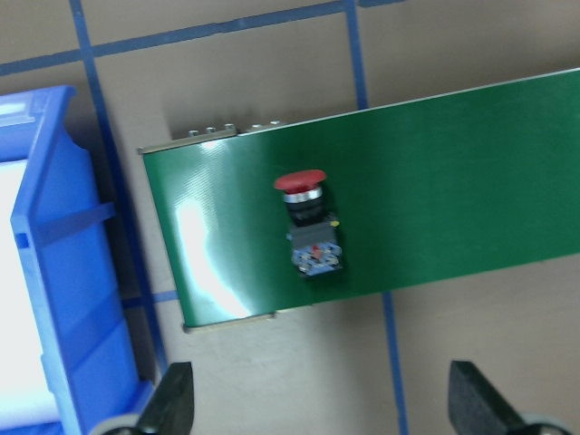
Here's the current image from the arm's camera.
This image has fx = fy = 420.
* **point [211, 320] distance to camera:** 354 millimeters
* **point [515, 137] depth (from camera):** 331 millimeters
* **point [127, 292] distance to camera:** 419 millimeters
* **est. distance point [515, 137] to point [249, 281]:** 242 millimeters
